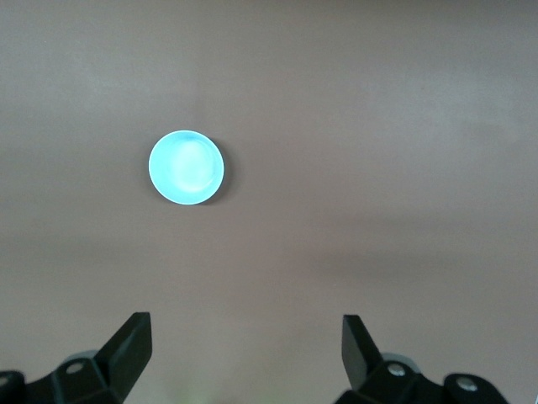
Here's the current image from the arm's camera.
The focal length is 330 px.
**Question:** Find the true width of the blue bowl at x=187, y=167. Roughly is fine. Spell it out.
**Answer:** One hundred twenty-one millimetres.

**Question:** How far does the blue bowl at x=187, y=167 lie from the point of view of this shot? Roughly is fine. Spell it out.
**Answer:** Five hundred sixty-two millimetres.

